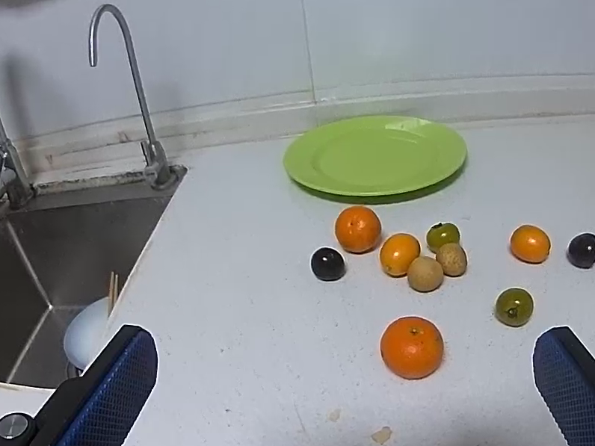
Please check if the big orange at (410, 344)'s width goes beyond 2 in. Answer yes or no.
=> No
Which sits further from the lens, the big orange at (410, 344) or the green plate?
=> The green plate
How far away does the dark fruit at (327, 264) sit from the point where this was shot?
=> 14.7 in
